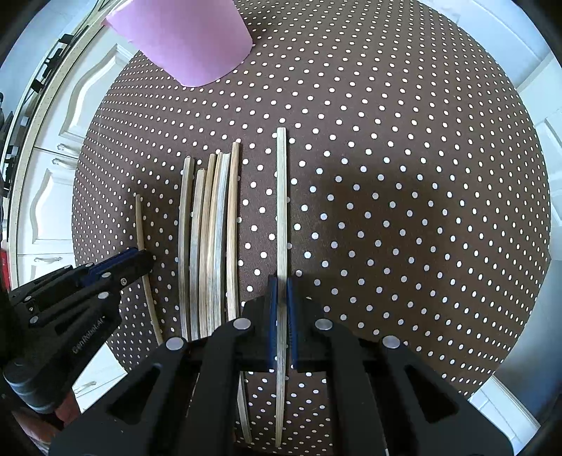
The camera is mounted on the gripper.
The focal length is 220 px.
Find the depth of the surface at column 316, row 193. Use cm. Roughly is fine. 12 cm.
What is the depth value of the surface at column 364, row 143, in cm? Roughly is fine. 12 cm.
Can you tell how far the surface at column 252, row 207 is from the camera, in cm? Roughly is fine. 13 cm.
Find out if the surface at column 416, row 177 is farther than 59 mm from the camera Yes.
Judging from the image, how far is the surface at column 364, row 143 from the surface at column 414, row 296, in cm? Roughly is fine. 10 cm.
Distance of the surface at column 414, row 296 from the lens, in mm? 106 mm.
